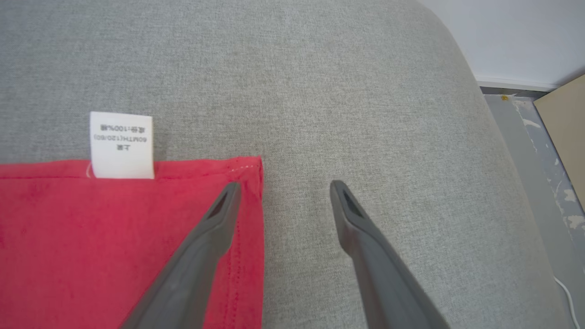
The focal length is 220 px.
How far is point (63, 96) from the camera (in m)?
0.12
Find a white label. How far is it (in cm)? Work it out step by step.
Position in the image: (120, 131)
Opposite edges: (122, 114), (122, 178)
Span in pixels = 178 - 114 = 64 px
Actual span ≈ 3.2 cm
Distance = focal length · actual span / span in pixels = 220 · 3.2 / 64 = 11.0 cm
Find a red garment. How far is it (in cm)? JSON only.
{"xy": [94, 231], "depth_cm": 10.7}
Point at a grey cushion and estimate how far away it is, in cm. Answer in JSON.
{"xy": [323, 85], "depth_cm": 16.7}
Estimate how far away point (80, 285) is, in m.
0.10
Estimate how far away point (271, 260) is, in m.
0.12
